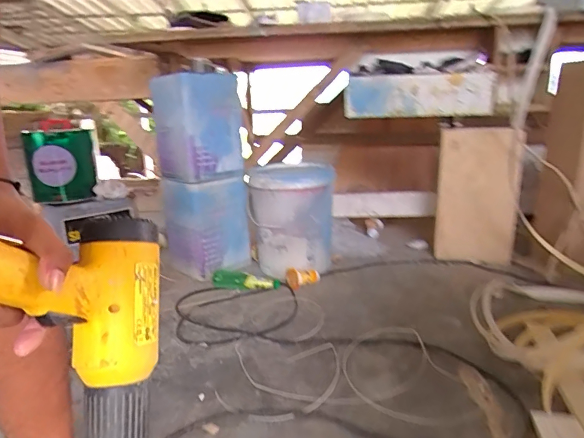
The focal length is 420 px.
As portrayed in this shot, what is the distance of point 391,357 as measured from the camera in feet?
3.350

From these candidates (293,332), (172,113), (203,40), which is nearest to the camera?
(293,332)

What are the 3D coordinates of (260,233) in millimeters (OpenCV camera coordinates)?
(-109, 50, 1464)

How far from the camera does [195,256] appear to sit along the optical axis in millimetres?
1508

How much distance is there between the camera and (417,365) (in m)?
0.992

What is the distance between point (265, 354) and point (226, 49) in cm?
114.6

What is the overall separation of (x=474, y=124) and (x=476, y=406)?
1.313 metres

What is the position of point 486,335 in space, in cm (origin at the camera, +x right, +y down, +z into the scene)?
(47.9, 28.6, 103.7)

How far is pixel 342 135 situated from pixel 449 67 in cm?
136.6

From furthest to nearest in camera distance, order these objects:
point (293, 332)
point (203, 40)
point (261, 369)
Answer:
point (203, 40), point (293, 332), point (261, 369)

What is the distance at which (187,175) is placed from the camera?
4.832 ft

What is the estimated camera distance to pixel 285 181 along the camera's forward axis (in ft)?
4.608

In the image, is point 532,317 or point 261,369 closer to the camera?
point 261,369

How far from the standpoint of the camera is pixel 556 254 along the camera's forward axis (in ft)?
4.656

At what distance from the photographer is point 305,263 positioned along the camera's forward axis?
144.4 cm

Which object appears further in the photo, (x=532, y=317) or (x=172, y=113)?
(x=172, y=113)

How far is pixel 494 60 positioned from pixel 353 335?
1.078m

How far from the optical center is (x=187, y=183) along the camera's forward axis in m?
1.477

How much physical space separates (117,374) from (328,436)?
0.544 meters

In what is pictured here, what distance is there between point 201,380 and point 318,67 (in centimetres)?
175.8

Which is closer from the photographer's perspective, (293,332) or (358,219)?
(293,332)

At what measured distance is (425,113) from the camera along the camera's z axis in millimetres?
1466

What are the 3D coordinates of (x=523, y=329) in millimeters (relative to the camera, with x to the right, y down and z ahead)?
(617, 294, 1123)
